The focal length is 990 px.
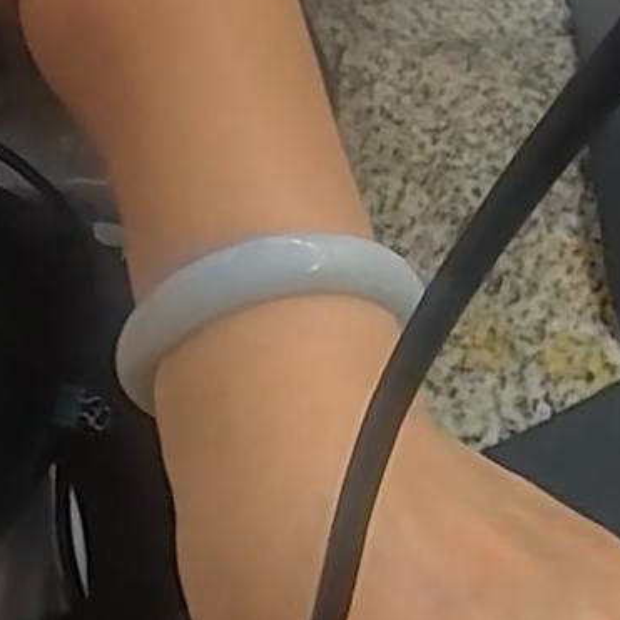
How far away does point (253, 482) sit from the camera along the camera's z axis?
0.622 ft

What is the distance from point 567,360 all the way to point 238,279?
0.10m

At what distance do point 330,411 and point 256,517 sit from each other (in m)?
0.02

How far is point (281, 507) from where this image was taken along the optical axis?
0.19 m

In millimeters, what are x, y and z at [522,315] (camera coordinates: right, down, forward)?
(58, 1, 273)

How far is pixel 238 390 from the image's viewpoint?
198 mm

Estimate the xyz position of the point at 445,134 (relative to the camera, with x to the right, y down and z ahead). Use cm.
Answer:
(4.2, -5.5, 30.6)

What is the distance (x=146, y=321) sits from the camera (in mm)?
217

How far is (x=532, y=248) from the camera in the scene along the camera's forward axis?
0.28 m

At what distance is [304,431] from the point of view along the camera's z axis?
0.19 meters

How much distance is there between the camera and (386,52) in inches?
12.65

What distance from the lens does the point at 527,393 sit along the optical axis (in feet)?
0.86

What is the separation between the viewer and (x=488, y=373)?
0.868 ft

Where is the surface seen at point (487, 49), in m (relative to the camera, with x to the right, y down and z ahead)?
(0.059, -0.086, 0.319)
